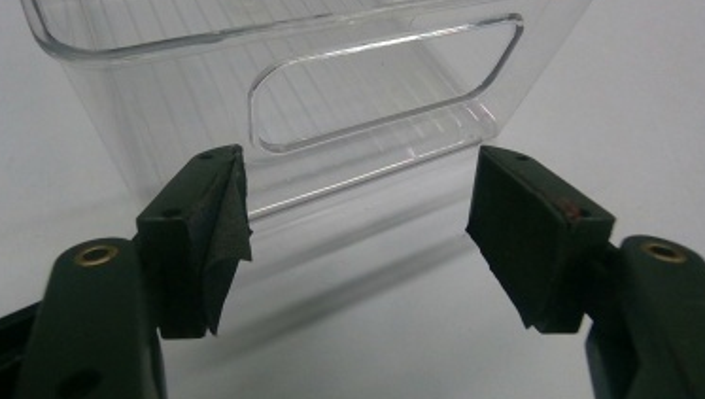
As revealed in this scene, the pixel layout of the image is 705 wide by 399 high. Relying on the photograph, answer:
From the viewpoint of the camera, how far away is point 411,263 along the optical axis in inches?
5.98

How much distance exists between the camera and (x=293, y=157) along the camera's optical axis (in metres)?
0.167

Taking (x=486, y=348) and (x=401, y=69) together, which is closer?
(x=486, y=348)

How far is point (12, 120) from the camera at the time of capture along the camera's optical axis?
0.506 feet

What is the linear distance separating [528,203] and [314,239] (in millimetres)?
80

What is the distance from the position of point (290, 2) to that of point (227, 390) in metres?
0.191

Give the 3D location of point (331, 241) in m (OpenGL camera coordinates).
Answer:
(-0.008, -0.015, -0.151)

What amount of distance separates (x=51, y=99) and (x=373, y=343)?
0.158 metres

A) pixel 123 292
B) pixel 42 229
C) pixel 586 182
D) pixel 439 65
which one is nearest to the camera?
pixel 123 292

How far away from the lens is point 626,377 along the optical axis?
6.9 centimetres

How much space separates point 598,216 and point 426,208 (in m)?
0.088

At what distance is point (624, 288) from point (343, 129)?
0.119m

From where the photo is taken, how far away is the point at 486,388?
133 millimetres

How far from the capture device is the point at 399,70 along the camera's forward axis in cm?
20.6

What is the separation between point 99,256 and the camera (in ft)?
0.230

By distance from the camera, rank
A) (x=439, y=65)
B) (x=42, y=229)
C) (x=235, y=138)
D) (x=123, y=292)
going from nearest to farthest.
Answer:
(x=123, y=292)
(x=235, y=138)
(x=42, y=229)
(x=439, y=65)

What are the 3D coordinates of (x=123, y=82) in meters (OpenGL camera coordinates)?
(-0.045, 0.023, -0.079)

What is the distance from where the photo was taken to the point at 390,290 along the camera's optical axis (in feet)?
0.476

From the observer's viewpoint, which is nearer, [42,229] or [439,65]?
[42,229]

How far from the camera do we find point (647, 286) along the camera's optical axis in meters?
0.069

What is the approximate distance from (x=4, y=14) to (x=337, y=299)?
20.0 centimetres

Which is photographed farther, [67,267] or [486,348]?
[486,348]

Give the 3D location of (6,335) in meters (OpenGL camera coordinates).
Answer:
(-0.053, -0.021, -0.061)
